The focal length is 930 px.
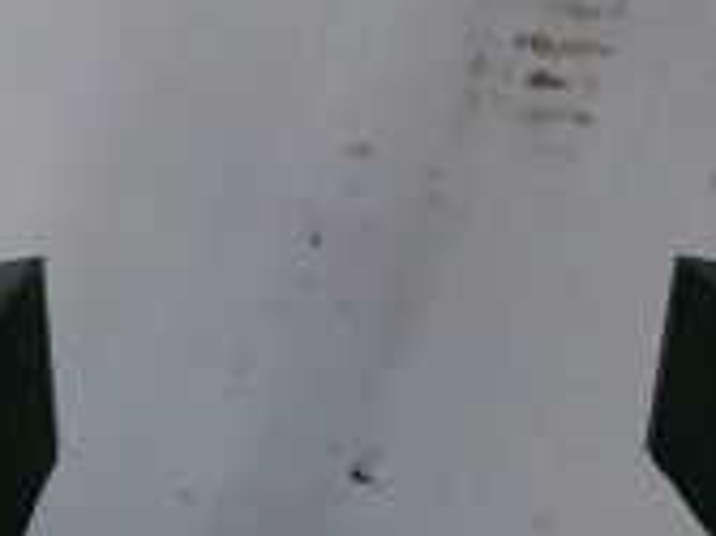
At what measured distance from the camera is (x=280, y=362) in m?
0.299

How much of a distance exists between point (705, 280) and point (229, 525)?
0.222 meters

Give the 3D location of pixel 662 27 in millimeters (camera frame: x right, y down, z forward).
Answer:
(92, -73, 295)

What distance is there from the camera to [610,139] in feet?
0.965

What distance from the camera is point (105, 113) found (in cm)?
31.0

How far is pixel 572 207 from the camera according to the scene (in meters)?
0.294

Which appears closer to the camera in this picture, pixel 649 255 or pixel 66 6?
pixel 649 255

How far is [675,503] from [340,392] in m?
0.106

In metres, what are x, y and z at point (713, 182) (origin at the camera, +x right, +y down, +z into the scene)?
(0.106, -0.025, 0.291)

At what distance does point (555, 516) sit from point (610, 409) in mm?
37

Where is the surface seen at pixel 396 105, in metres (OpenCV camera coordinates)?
(0.011, -0.052, 0.301)

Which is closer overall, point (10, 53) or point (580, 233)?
point (580, 233)

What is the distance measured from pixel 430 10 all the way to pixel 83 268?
141mm

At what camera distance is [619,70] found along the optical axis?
0.295 m

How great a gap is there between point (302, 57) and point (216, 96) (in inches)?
1.21

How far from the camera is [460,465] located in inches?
11.50

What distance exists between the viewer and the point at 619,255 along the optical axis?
292 millimetres

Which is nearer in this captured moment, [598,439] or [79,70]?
[598,439]

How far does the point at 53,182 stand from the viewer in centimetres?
31.0

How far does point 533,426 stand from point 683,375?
7.05 inches

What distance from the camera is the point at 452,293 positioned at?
0.969 feet
